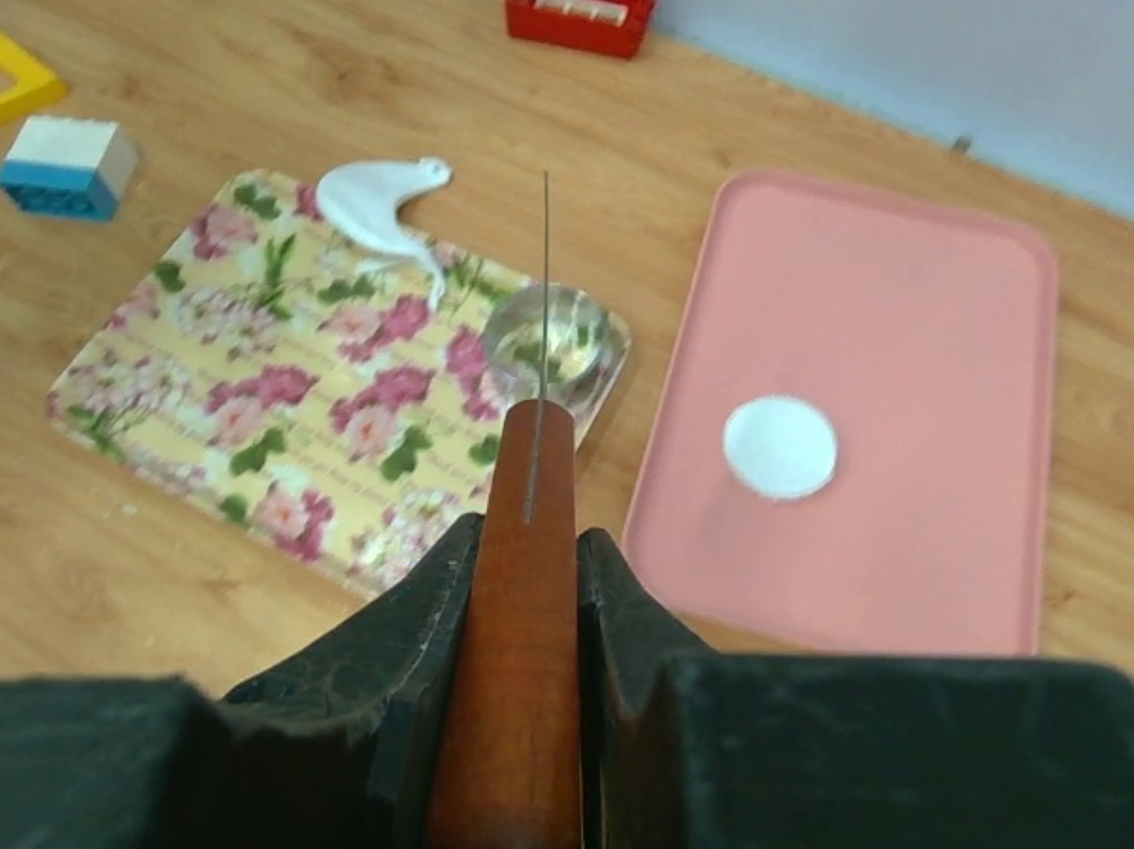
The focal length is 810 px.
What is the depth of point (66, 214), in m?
0.545
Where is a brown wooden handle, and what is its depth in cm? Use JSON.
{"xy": [489, 814], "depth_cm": 8.9}
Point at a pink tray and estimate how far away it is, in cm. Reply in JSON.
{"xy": [872, 304], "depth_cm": 50.8}
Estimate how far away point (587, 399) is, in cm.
47.2
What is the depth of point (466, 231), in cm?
53.9
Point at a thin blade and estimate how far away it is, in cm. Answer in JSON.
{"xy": [544, 172], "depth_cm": 55.9}
